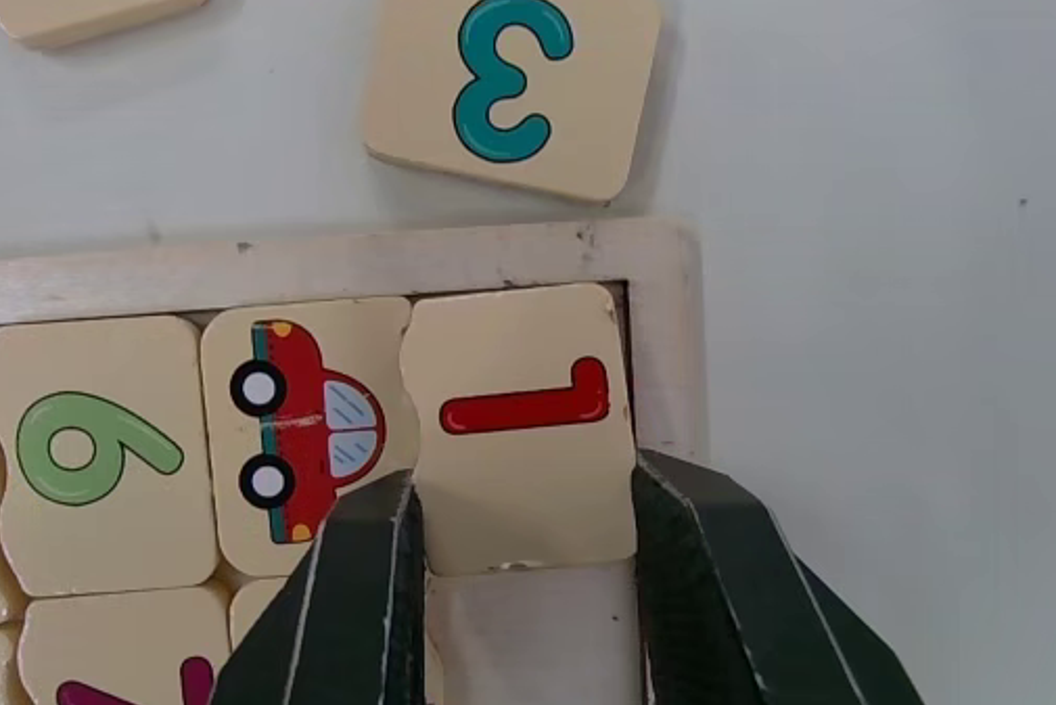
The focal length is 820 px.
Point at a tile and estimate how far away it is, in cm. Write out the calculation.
Position in the image: (93, 404)
Opposite edges: (86, 322), (110, 591)
Apparent span = √((110 − 86)² + (591 − 322)²) = 270 px
Physical span ≈ 3.5 cm
Distance from the camera = focal length × physical span ÷ apparent span = 820 × 3.5 ÷ 270 = 10.6 cm
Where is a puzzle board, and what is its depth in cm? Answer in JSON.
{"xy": [488, 628], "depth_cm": 10.9}
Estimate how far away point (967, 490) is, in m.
0.112
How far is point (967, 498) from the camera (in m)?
0.112
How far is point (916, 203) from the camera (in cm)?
10.7
